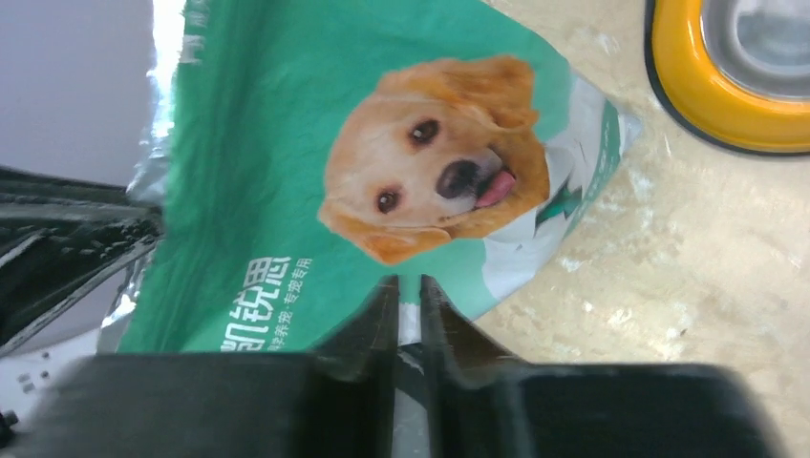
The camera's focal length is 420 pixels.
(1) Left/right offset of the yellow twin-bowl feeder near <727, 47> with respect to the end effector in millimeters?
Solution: right 242 millimetres
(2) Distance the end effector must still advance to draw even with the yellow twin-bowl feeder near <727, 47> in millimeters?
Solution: 234 millimetres
